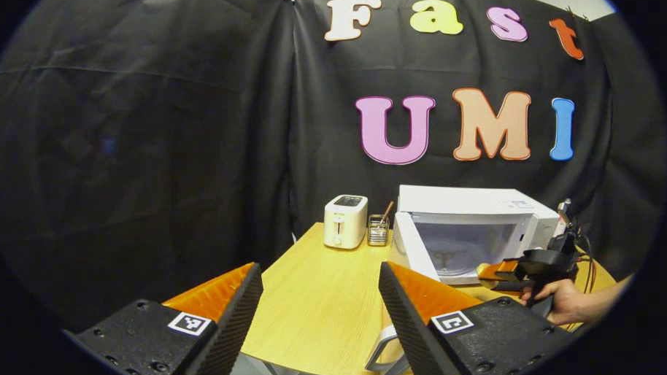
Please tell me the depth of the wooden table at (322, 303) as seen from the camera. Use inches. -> about 17.8 in
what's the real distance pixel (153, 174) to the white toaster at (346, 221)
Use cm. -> about 52.8 cm
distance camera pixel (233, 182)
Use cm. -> about 67.9 cm
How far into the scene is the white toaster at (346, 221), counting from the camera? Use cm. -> about 66.3 cm
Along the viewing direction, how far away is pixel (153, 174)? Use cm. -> about 42.5 cm
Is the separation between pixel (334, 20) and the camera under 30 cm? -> no
